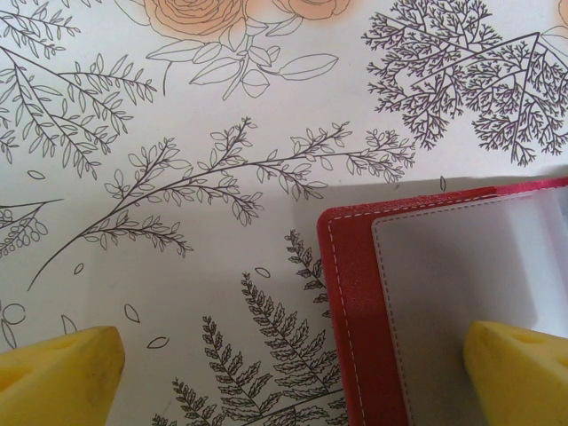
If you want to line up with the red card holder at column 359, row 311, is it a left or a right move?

Right.

